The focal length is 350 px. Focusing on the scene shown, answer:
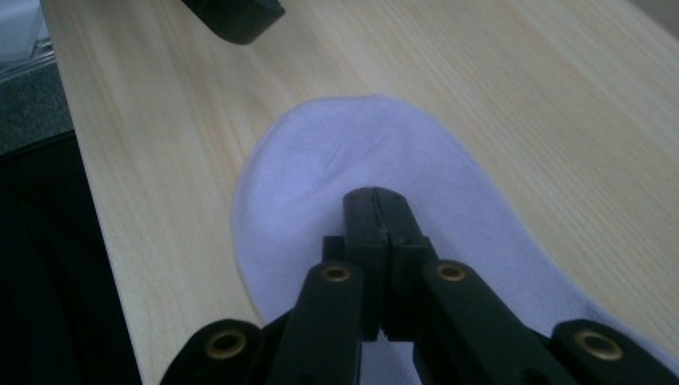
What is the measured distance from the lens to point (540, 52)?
0.146m

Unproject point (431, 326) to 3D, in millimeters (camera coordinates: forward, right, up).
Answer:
(61, 16, -24)

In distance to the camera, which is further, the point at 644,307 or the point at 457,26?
the point at 457,26

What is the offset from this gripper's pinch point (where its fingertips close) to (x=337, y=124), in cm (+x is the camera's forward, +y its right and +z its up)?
(2.0, -1.0, 3.2)

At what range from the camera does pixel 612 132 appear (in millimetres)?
130

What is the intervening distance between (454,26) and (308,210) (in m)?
0.110

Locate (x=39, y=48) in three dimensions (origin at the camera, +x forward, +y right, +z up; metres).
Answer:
(0.875, -0.757, 0.362)

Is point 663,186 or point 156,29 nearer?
point 663,186

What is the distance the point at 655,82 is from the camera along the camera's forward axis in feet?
0.455

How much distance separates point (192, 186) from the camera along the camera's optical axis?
12.4 centimetres

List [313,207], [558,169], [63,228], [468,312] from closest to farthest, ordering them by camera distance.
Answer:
[468,312], [313,207], [558,169], [63,228]

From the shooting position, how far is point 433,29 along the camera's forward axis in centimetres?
15.2

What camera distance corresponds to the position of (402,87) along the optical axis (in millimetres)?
140

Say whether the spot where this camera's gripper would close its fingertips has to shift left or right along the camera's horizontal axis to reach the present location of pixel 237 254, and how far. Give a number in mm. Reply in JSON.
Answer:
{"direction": "left", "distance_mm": 42}

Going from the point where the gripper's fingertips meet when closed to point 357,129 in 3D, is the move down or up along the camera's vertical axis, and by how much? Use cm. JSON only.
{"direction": "up", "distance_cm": 3.0}

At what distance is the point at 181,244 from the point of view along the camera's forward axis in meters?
0.116

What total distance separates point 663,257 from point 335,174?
0.359 ft

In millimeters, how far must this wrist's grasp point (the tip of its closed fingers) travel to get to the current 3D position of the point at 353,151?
25

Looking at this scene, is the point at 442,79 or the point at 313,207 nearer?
the point at 313,207

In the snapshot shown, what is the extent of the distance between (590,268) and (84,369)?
9.36 inches

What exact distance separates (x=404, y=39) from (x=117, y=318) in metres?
0.214

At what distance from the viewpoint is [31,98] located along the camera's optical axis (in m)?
0.836

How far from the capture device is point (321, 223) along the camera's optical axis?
101mm

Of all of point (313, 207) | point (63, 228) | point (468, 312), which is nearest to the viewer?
point (468, 312)

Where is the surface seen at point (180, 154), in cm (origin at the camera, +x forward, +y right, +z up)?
(12.9, -5.9, 1.4)
